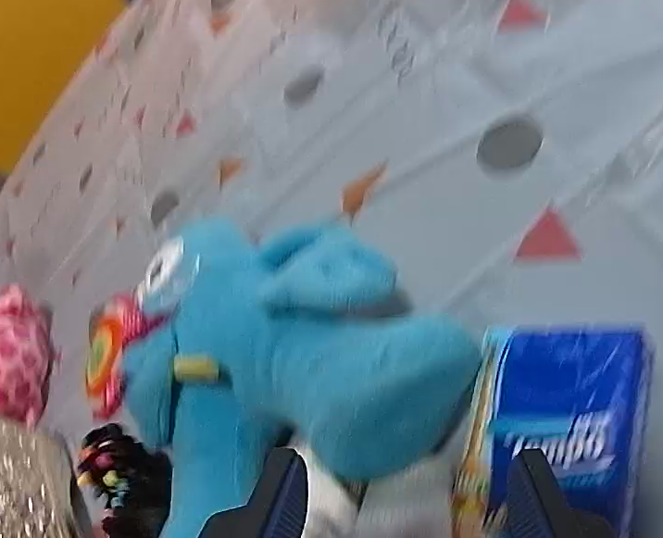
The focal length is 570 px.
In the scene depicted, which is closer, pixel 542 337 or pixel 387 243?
pixel 542 337

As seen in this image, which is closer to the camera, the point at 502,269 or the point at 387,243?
the point at 502,269

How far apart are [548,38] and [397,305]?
15.0cm

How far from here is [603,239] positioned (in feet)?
0.619

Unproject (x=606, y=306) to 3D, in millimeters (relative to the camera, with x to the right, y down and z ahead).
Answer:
(93, 12, 177)

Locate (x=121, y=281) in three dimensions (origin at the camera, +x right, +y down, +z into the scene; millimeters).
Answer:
(-162, 8, 417)

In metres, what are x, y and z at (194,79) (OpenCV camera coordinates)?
(-0.118, -0.161, 0.456)

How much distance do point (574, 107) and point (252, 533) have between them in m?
0.212

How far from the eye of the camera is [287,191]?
0.324 meters

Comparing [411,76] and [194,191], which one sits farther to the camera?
[194,191]

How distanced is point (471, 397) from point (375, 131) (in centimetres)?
17.2

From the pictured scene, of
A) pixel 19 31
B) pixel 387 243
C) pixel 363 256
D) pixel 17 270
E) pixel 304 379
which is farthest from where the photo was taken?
pixel 19 31

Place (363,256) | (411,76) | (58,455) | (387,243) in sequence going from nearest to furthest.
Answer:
(363,256) → (387,243) → (411,76) → (58,455)

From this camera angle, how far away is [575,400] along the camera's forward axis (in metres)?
0.144

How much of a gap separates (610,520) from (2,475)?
0.325 meters

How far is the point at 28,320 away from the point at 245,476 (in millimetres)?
328

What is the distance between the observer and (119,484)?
0.815 ft

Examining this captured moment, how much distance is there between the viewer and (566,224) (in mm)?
202

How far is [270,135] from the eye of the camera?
1.176ft

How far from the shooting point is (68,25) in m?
0.796

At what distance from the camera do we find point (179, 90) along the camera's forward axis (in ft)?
1.555

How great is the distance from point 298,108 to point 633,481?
0.292 meters

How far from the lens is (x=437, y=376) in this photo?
16.8 centimetres
